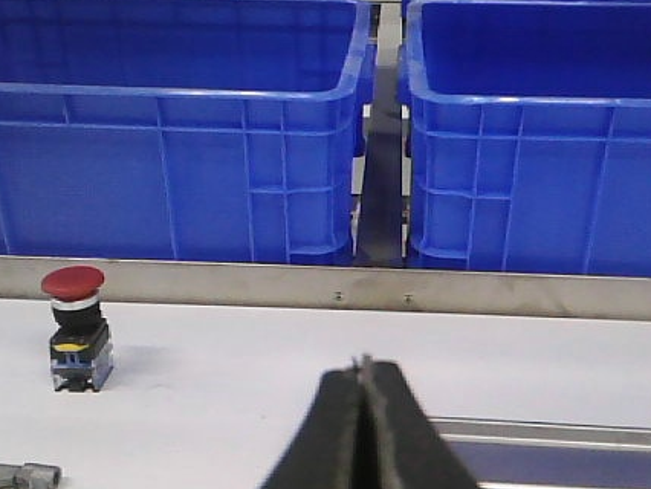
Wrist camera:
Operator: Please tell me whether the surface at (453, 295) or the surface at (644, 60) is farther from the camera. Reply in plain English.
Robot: Of the surface at (453, 295) and the surface at (644, 60), the more distant from the viewpoint is the surface at (644, 60).
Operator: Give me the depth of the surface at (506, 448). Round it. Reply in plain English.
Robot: The estimated depth of the surface at (506, 448) from the camera is 0.44 metres.
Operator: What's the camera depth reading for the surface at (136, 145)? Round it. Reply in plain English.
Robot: The picture puts the surface at (136, 145) at a depth of 0.57 metres.
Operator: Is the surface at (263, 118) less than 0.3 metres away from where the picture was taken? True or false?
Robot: false
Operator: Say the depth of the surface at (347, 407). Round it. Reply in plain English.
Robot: As far as I can tell, the surface at (347, 407) is 0.10 metres from the camera.
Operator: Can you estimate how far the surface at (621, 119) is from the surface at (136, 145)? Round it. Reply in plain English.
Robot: Measured point to point, the surface at (136, 145) and the surface at (621, 119) are 0.35 metres apart.
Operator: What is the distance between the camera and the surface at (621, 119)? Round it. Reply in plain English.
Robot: Along the camera's viewing axis, the surface at (621, 119) is 0.52 metres out.
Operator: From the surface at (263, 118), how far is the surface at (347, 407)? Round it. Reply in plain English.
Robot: From the surface at (263, 118) to the surface at (347, 407) it is 0.47 metres.
